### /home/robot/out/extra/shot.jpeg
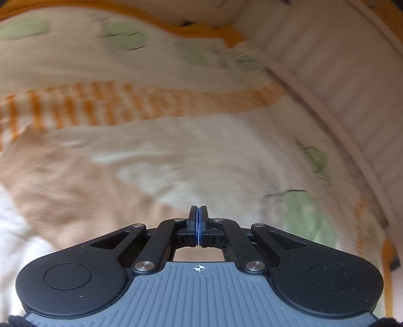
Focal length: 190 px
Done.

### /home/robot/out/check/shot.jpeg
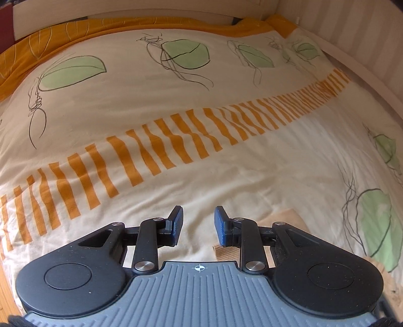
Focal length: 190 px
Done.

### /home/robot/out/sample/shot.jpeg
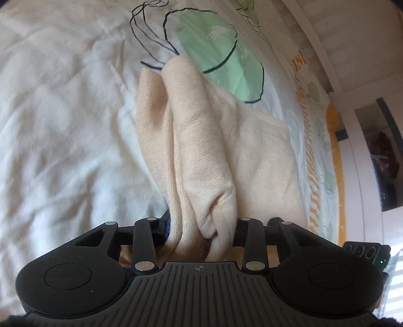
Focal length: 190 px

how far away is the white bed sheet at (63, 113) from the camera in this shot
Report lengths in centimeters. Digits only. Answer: 10.1
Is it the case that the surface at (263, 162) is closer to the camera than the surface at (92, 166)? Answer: No
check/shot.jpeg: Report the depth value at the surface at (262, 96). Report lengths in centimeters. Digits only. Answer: 45.1
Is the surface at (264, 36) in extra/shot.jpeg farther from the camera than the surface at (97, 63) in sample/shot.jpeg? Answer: Yes
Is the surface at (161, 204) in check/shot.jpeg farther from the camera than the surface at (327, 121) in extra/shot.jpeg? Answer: No
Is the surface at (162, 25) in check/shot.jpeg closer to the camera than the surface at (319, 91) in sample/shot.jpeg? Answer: Yes
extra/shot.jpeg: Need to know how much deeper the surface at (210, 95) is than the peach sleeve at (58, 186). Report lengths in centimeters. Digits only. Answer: 38.3
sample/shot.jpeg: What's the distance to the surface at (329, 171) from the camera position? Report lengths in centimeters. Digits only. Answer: 68.9
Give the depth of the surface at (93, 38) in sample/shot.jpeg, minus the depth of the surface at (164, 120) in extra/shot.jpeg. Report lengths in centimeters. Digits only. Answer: -19.9
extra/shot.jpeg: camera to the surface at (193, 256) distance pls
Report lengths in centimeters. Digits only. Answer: 19.5
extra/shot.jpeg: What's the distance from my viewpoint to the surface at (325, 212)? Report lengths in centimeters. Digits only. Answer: 48.9
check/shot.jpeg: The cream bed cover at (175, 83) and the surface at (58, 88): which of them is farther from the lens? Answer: cream bed cover at (175, 83)
